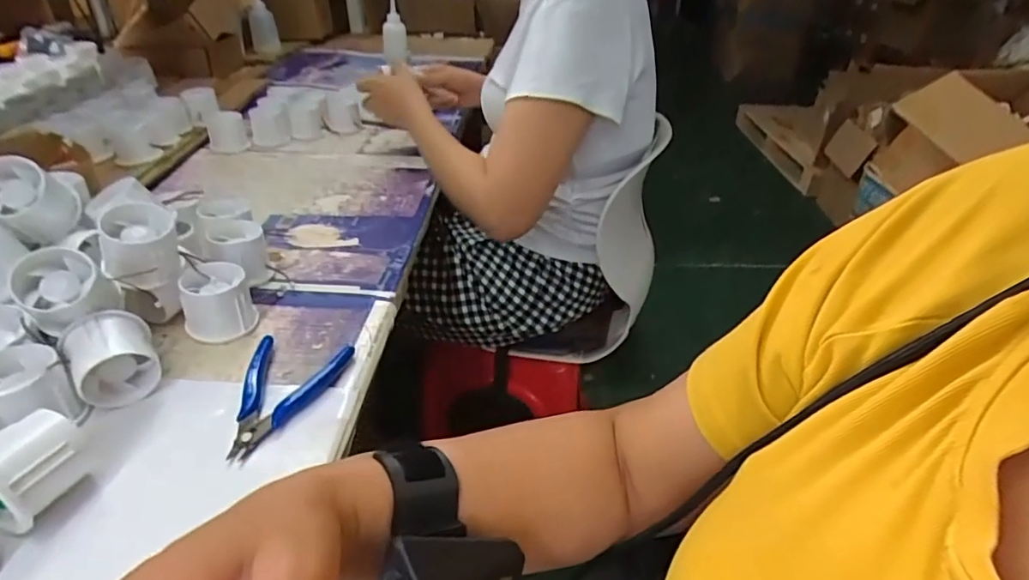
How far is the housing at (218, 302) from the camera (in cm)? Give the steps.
Edges: (218, 261), (218, 343)
Real span parallel to the image plane ≈ 7.3 cm
Apparent span = 343 − 261 = 82 px
Focal length ≈ 560 px
Distance = focal length × real span ÷ apparent span = 560 × 7.3 ÷ 82 = 49.9 cm
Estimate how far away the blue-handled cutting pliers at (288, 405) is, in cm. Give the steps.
Edges: (227, 457), (354, 347)
Real span parallel to the image plane ≈ 12.9 cm
Apparent span = √((354 − 227)² + (457 − 347)²) = 168 px
Distance = focal length × real span ÷ apparent span = 560 × 12.9 ÷ 168 = 43.0 cm
